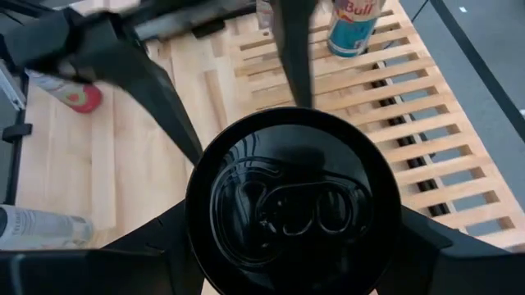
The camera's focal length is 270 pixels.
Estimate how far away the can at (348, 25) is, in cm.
30.8
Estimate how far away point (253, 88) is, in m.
0.349
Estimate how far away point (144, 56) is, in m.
0.139
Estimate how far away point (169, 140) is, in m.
0.522
